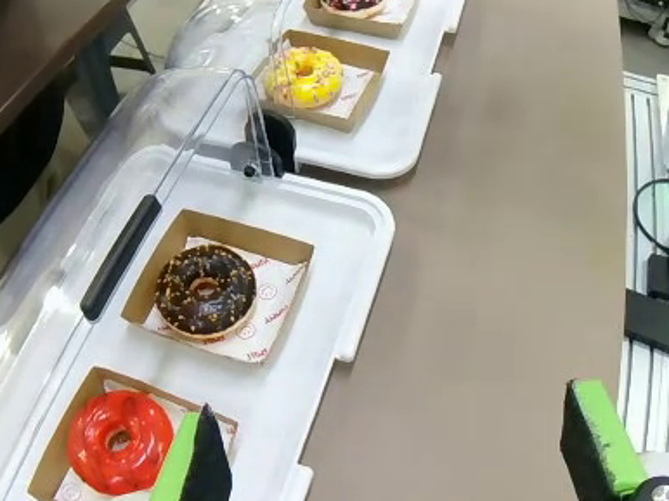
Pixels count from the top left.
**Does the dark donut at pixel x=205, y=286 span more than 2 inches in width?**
yes

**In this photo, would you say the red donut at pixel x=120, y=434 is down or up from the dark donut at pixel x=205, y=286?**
down

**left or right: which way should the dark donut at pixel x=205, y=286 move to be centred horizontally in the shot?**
right

